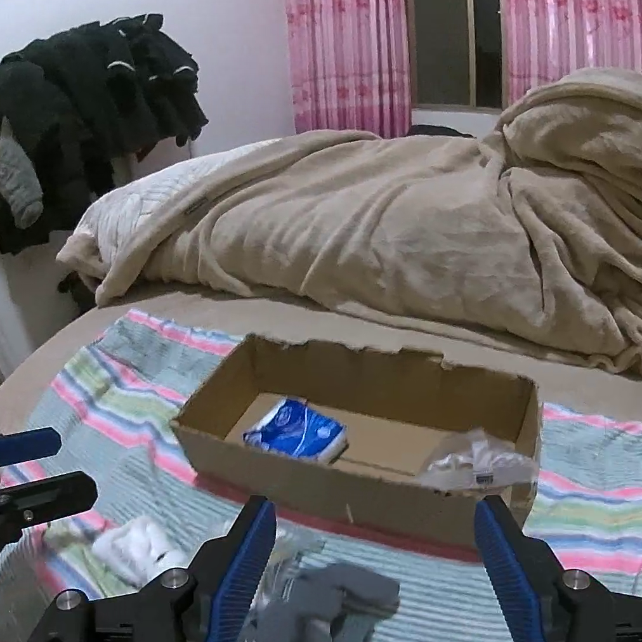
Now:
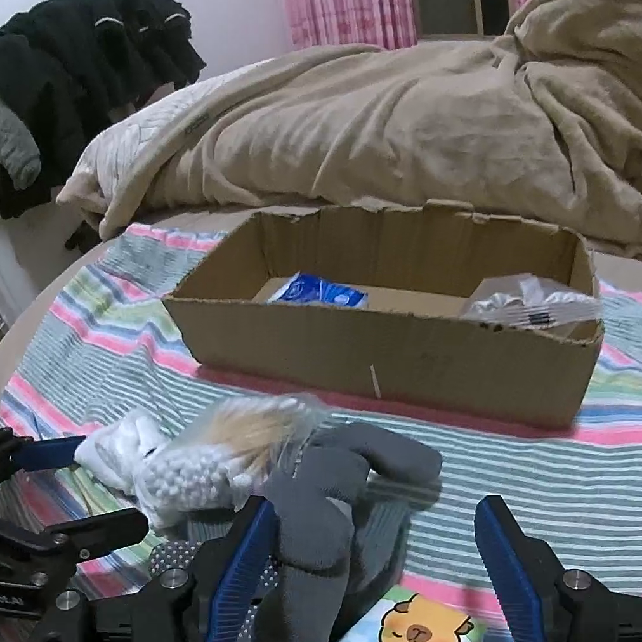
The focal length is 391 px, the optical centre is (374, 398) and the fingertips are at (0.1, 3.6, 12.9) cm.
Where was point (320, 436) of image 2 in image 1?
[306, 570]
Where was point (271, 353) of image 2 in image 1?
[263, 482]
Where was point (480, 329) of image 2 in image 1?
[434, 494]
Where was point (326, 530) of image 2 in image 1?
[311, 640]
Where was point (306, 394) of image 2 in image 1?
[293, 524]
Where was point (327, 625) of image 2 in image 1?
out of view
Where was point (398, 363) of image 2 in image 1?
[369, 506]
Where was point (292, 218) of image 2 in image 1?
[282, 345]
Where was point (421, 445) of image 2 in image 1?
[384, 578]
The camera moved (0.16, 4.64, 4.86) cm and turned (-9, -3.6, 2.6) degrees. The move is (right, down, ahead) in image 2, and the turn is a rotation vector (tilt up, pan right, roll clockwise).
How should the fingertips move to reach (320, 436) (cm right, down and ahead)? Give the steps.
Match in image 1: (306, 570)
Lens distortion: too large to triangulate
Estimated depth ≈ 15.4 cm
Right of the camera = (x − centre x) × depth ÷ focal length = (320 − 374) × 15.4 ÷ 391 = -2.1 cm
Down from the camera = (y − centre y) × depth ÷ focal length = (436 − 398) × 15.4 ÷ 391 = 1.5 cm
Offset = (right, down, depth) − fingertips = (-2.1, 1.5, 15.4) − (0.1, 3.6, 12.9) = (-2.2, -2.1, 2.5) cm
If I closed now, would that point be between the fingertips? no
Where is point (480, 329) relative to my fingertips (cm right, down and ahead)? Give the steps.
Match in image 1: (434, 494)
Lens distortion: small
With the camera's turn undone = (434, 494) rotated by (9, 3.6, -2.6) degrees = (461, 428)
Parallax in y = 428 − 329 = 99 px
Pixels from centre = 428 − 398 = 30 px
Depth = (focal length × move down − pixels from centre × move ahead) ÷ parallax = (391 × 4.64 − 30 × 4.86) ÷ 99 = (1814.24 − 145.8) ÷ 99 = 1668.44 ÷ 99 = 16.9 cm
Right of the camera ≈ 4.7 cm
Down from the camera ≈ -3.1 cm
Offset = (right, down, depth) − fingertips = (4.7, -3.1, 16.9) − (0.1, 3.6, 12.9) = (4.6, -6.7, 4.0) cm
If I closed now, would that point be between the fingertips? no
